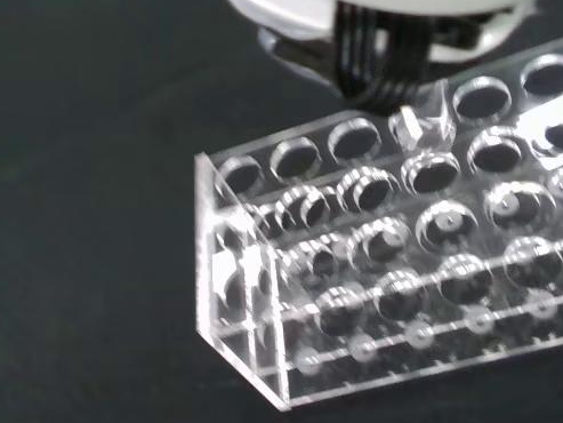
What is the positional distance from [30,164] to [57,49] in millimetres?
111

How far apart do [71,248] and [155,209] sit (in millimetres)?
54

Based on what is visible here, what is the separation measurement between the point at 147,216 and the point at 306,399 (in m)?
0.147

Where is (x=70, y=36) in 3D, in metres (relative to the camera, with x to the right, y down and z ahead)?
(-0.158, -0.132, 0.520)

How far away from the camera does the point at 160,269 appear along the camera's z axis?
14.30 inches

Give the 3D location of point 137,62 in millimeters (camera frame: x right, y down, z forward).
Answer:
(-98, -102, 470)

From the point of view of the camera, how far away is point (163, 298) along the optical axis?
35.2cm

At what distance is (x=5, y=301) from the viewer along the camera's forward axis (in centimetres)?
39.1

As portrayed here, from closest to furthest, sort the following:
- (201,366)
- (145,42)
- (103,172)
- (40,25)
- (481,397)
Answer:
1. (481,397)
2. (201,366)
3. (103,172)
4. (145,42)
5. (40,25)

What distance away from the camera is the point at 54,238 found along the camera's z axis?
15.93 inches

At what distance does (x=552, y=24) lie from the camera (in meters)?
0.358

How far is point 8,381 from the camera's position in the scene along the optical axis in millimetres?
359

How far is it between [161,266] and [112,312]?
0.111 ft

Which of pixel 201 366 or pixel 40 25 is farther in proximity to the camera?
pixel 40 25

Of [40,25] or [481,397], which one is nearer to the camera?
[481,397]

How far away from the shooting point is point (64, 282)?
0.383 m

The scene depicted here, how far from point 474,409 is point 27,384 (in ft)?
0.715

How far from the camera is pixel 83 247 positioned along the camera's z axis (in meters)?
0.392

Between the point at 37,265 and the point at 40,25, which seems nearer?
the point at 37,265

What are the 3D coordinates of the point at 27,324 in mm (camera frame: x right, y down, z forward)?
(-136, 60, 376)

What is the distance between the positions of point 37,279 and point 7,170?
0.101m

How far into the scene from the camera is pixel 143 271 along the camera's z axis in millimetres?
366

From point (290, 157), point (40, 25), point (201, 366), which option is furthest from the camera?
point (40, 25)
